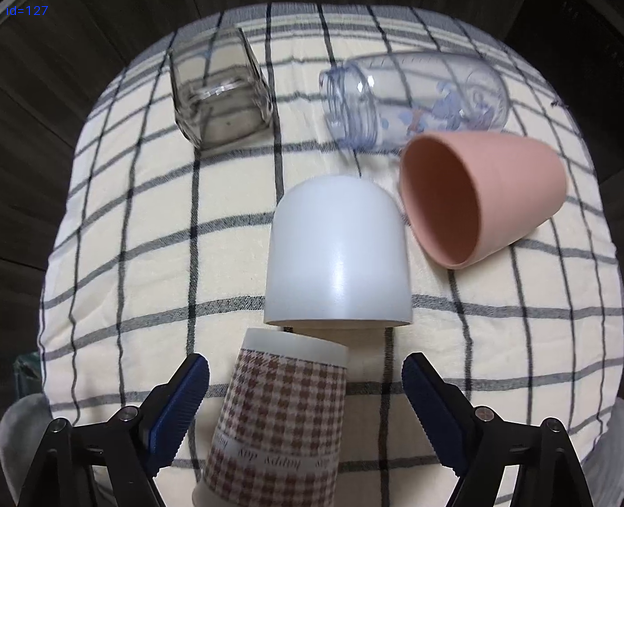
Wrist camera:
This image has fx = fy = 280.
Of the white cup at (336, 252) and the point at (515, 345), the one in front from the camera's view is the white cup at (336, 252).
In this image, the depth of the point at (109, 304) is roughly 15.9 centimeters.
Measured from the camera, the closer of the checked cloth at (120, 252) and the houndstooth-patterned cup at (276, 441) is the houndstooth-patterned cup.
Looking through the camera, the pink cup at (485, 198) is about 9.9 centimeters away.
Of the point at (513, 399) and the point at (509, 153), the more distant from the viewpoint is the point at (513, 399).
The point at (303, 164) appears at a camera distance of 18.2 centimeters.
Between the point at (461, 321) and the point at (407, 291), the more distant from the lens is the point at (461, 321).
